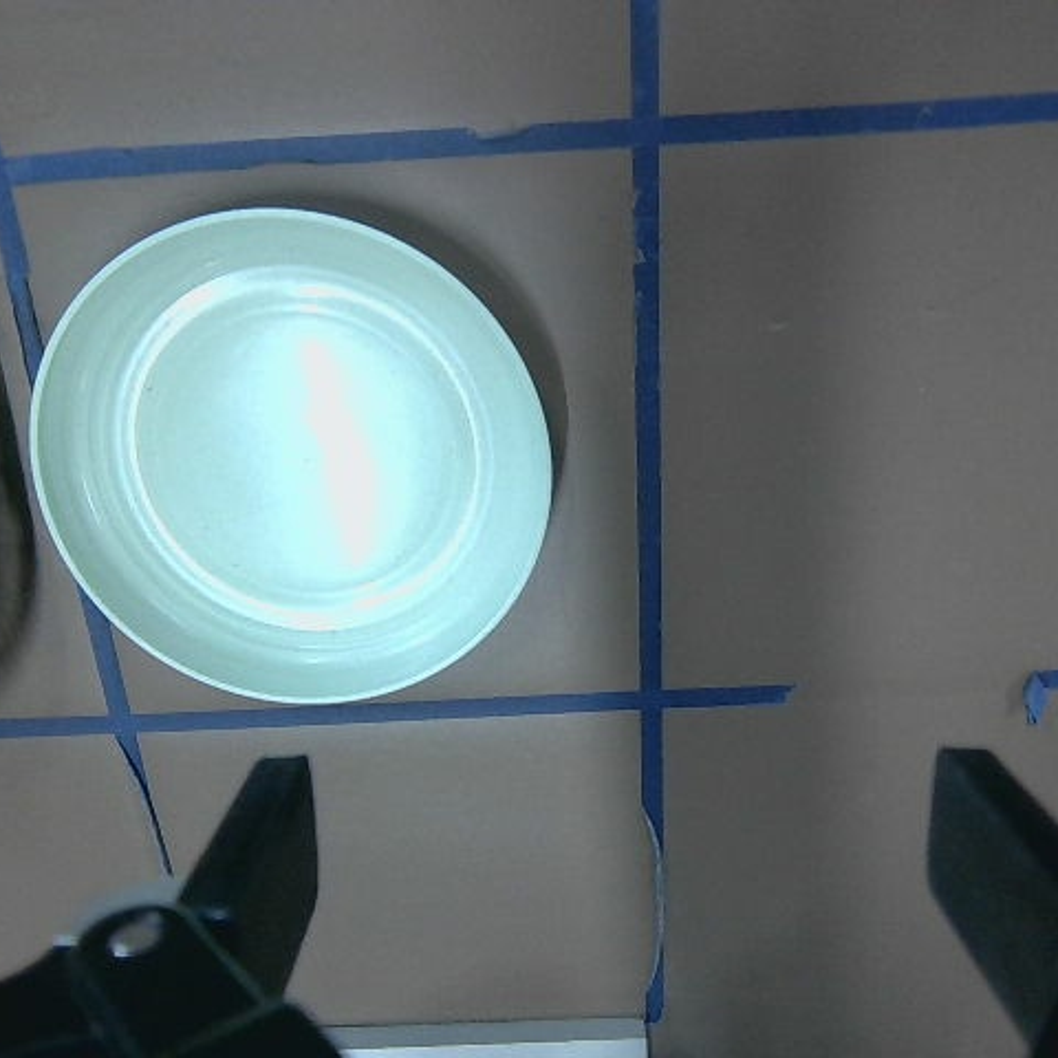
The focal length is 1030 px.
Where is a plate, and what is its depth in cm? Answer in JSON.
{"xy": [292, 439], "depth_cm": 40.7}
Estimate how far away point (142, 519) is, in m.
0.416
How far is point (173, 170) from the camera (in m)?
0.375
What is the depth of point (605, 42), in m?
0.359
